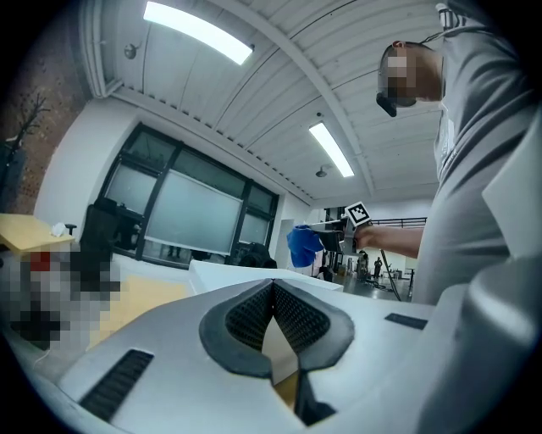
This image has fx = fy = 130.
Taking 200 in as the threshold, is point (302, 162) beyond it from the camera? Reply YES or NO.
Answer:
NO
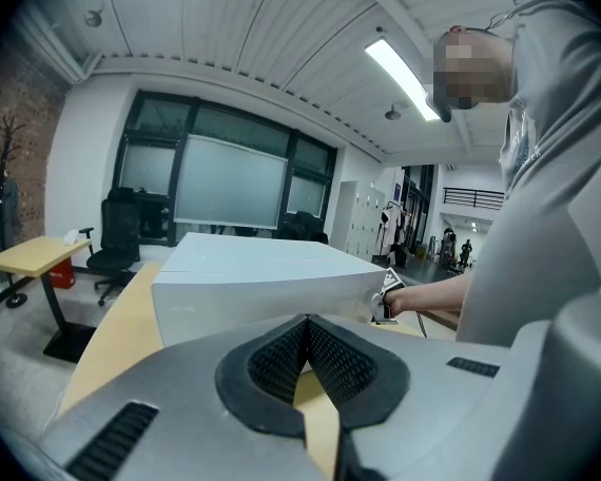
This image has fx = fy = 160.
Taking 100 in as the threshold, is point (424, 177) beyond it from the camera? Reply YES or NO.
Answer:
YES
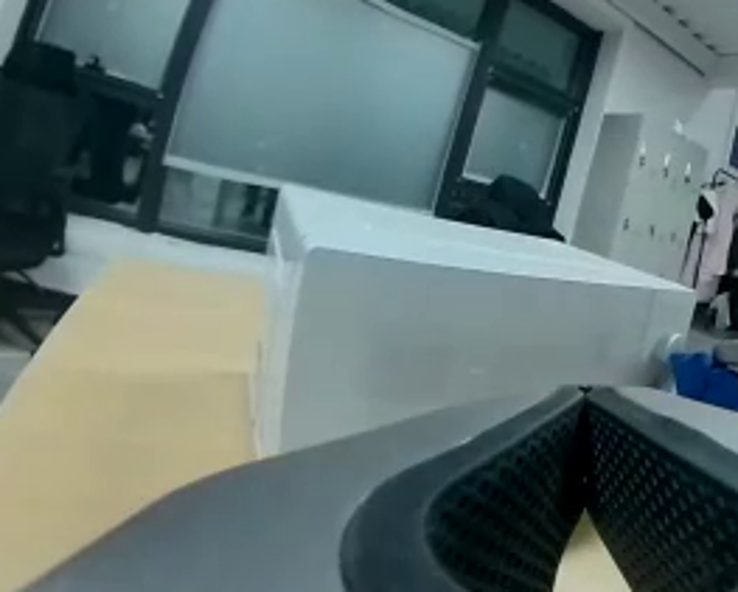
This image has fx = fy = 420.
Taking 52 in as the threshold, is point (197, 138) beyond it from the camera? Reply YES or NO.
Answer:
YES
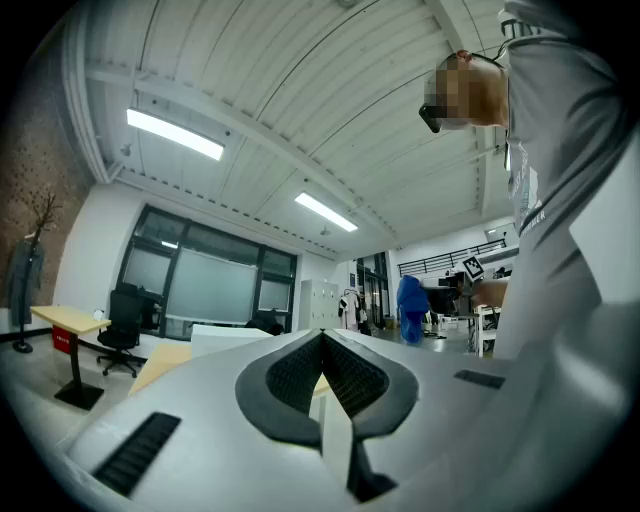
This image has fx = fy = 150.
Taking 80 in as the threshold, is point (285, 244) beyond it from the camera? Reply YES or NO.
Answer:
YES
